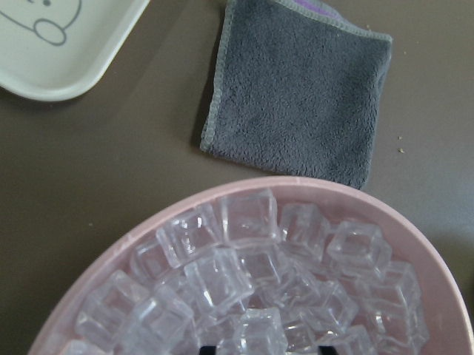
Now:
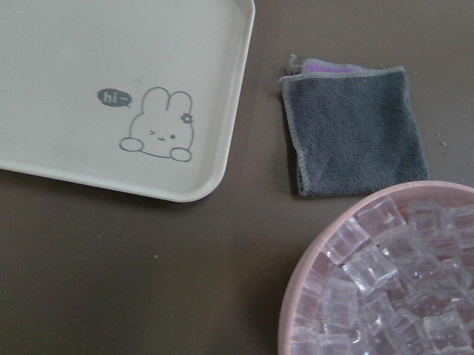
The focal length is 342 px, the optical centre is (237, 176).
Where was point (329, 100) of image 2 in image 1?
[283, 40]
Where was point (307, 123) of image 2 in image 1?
[243, 58]
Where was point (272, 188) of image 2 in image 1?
[164, 126]
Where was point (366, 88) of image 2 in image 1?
[337, 45]
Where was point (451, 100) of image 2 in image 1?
[430, 103]
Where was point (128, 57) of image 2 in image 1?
out of view
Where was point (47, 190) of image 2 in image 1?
out of view
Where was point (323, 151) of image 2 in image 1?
[249, 102]
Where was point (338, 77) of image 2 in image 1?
[307, 15]
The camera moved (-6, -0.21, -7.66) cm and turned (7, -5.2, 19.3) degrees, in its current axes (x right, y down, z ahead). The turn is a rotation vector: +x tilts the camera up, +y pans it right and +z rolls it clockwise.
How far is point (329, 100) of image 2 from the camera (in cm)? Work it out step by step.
Same point in image 1: (283, 40)
Lens distortion: small
With the camera's turn undone = (283, 40) rotated by (-7, 5.2, -19.3) degrees = (272, 72)
Disparity in x = 272 − 329 = -57 px
Pixels from centre = 272 − 237 = 35 px
Depth = (focal length × move right − pixels from centre × move ahead) ÷ disparity = (342 × (-6) − 35 × (-7.66)) ÷ (-57) = (-2052 − (-268.1)) ÷ (-57) = -1783.9 ÷ (-57) = 31.3 cm
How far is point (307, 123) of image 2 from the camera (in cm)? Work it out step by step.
Same point in image 1: (243, 58)
Lens distortion: small
With the camera's turn undone = (243, 58) rotated by (-7, 5.2, -19.3) degrees = (242, 102)
Disparity in x = 242 − 307 = -65 px
Pixels from centre = 242 − 237 = 5 px
Depth = (focal length × move right − pixels from centre × move ahead) ÷ disparity = (342 × (-6) − 5 × (-7.66)) ÷ (-65) = (-2052 − (-38.3)) ÷ (-65) = -2013.7 ÷ (-65) = 31.0 cm
